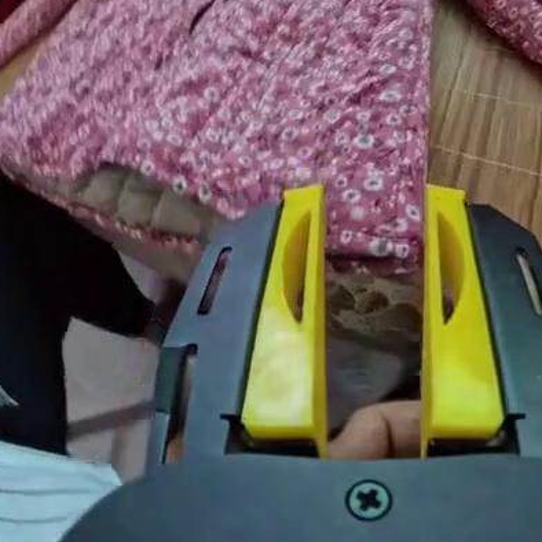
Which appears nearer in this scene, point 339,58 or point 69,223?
point 339,58

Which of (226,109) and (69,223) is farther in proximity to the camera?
(69,223)

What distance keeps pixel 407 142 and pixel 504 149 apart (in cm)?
11.0

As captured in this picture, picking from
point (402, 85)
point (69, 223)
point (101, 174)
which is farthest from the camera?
point (69, 223)

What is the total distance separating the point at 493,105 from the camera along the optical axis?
31.7 centimetres

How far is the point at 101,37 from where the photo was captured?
1.559 feet

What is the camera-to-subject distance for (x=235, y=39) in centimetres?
37.1

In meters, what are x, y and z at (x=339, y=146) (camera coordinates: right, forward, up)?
(0.052, 0.298, 0.100)

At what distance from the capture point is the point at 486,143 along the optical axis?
0.311 m

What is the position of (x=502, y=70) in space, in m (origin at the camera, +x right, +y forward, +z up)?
(0.238, 0.321, 0.212)

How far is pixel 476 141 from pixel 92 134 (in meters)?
0.435

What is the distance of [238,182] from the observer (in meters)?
0.340

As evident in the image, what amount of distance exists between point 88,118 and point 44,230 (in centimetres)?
21.8

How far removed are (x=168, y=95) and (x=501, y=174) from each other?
0.349 meters

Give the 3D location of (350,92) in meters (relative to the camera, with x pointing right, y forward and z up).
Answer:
(0.063, 0.306, 0.154)

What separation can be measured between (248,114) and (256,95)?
2.1cm

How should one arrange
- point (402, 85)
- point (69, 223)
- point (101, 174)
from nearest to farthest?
point (402, 85), point (101, 174), point (69, 223)

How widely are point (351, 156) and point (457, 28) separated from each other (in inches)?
9.67

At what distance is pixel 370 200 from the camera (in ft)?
0.916

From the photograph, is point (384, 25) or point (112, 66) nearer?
point (384, 25)

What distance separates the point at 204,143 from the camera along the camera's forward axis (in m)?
0.358

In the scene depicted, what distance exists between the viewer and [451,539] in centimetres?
4.2

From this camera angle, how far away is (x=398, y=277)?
0.306 meters
